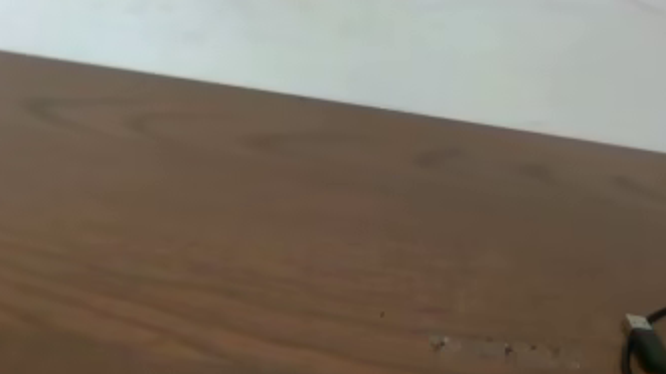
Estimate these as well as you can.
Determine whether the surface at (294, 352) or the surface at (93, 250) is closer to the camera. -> Of the two, the surface at (294, 352) and the surface at (93, 250), the one nearest the camera is the surface at (294, 352).
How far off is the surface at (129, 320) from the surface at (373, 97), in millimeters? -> The actual distance between the surface at (373, 97) and the surface at (129, 320) is close to 342 millimeters.
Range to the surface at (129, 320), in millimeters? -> From the lens, the surface at (129, 320) is about 343 millimeters away.
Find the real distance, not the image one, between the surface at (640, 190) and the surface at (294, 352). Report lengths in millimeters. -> The surface at (294, 352) lies at a distance from the surface at (640, 190) of about 344 millimeters.
